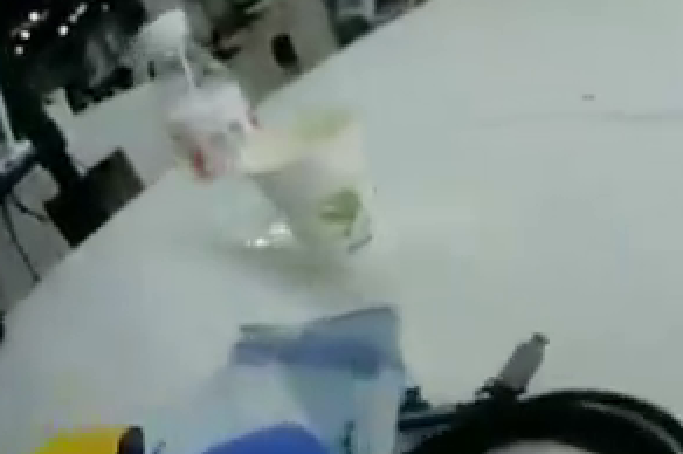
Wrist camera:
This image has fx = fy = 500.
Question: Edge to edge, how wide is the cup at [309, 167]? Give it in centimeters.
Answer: 5.5 centimeters

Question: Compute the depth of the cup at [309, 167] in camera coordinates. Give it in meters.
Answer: 0.245 meters

